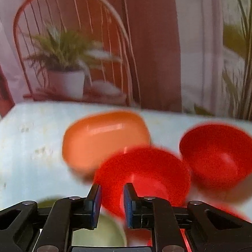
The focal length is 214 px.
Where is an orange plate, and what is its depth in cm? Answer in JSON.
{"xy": [104, 139], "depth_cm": 39.4}
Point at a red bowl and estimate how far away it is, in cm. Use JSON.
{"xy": [144, 175], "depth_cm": 30.0}
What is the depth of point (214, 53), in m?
0.381
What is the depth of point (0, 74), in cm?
74.9
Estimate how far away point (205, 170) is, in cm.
30.1
